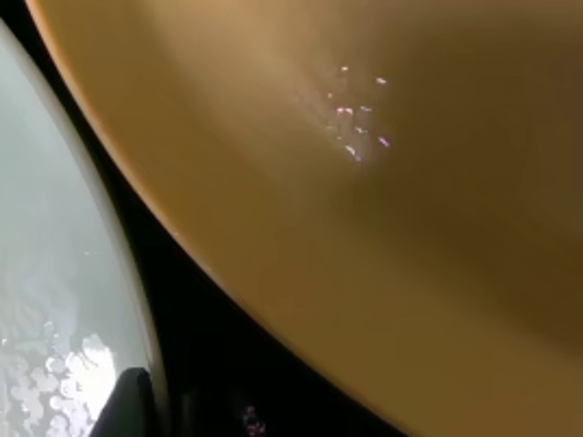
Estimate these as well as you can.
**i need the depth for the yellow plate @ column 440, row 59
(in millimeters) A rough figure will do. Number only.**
83

